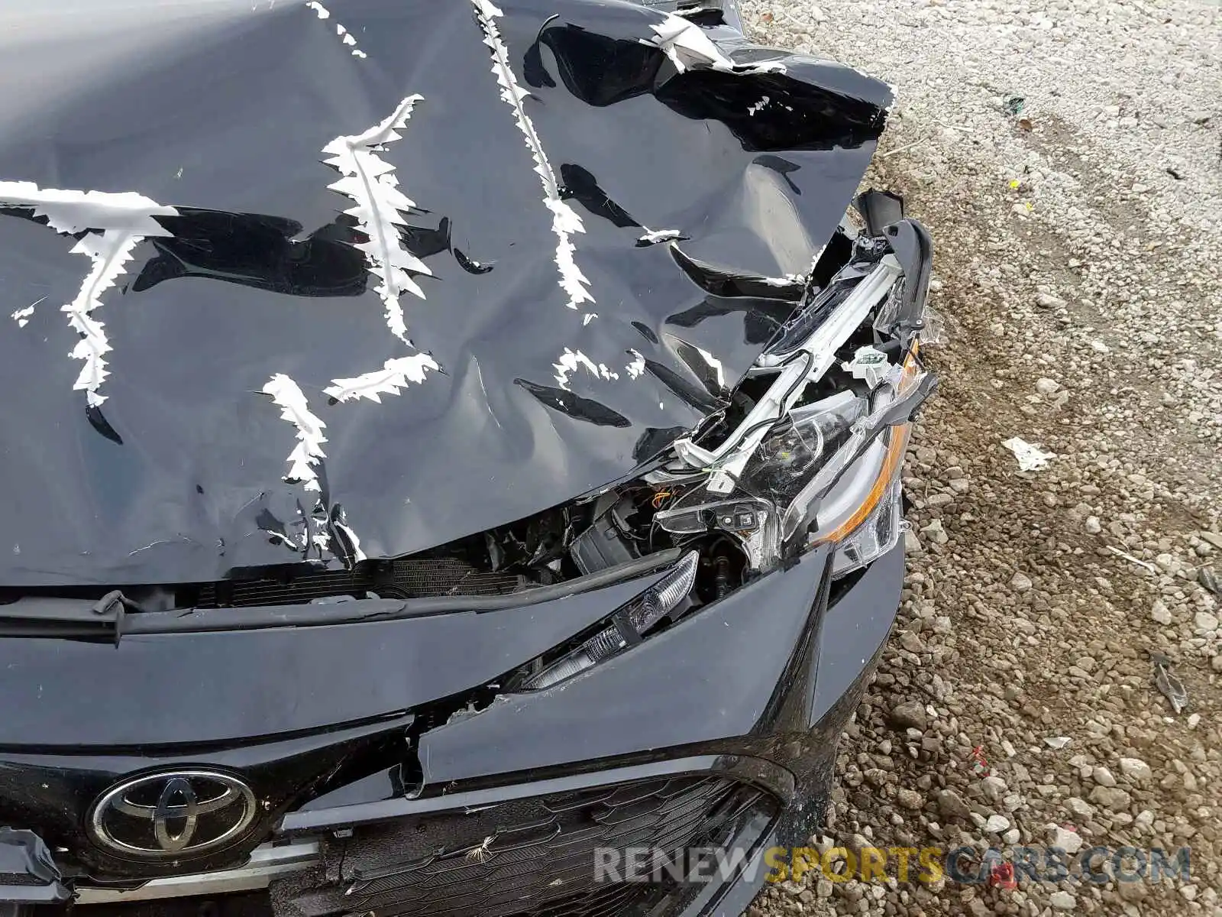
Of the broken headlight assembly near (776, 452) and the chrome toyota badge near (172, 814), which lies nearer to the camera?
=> The chrome toyota badge.
